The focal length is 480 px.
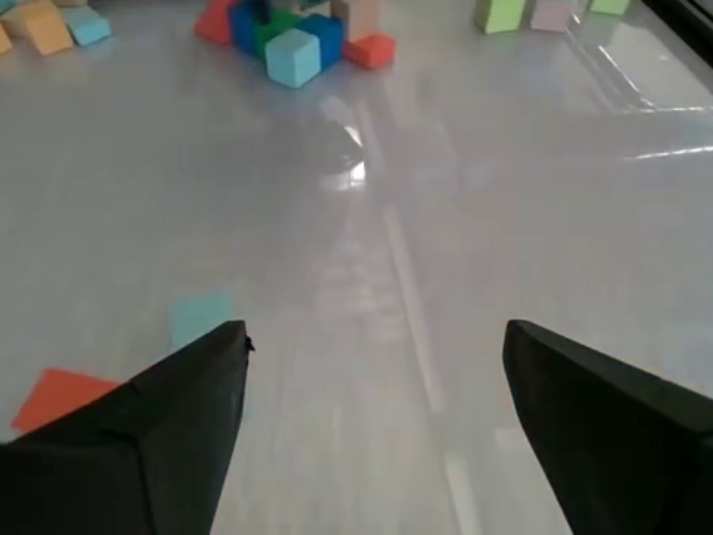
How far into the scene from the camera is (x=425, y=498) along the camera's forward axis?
0.204 meters

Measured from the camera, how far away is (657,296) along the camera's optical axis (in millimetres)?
270

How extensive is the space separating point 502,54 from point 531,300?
248 millimetres

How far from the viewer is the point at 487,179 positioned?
0.320m

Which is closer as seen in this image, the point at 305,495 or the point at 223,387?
the point at 223,387

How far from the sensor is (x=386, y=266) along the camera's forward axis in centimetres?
27.5

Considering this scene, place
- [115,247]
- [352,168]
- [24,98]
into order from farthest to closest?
[24,98] > [352,168] > [115,247]

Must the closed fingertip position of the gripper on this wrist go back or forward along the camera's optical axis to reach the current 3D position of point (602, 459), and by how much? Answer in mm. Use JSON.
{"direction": "back", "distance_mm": 33}

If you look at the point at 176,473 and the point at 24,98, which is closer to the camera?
the point at 176,473

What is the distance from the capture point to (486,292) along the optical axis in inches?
10.52

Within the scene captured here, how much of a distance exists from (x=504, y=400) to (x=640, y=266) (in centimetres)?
12.2

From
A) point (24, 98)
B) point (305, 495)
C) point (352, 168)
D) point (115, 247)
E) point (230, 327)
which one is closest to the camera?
point (230, 327)

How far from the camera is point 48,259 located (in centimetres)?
27.0

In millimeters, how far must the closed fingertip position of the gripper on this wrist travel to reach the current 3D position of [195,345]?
40

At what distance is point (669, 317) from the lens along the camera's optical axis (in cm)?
26.2

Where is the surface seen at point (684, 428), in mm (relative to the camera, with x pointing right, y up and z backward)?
(42, -21, -64)

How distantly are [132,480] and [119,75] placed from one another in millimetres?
413

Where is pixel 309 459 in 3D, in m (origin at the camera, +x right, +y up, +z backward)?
(-0.021, -0.085, -0.211)

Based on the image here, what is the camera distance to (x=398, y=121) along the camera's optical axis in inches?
13.93

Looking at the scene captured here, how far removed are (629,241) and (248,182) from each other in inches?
9.28

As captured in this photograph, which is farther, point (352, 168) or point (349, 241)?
point (352, 168)

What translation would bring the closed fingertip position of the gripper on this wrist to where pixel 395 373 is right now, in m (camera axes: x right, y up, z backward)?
(0.015, -0.034, -0.127)

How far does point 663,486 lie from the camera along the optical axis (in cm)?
6.6

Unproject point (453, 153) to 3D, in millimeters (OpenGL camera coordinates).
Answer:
(66, 78, -334)

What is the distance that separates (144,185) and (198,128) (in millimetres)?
64

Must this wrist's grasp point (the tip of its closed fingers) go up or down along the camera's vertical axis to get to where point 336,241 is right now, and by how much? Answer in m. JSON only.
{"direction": "up", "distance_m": 0.034}

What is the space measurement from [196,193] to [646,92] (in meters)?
0.347
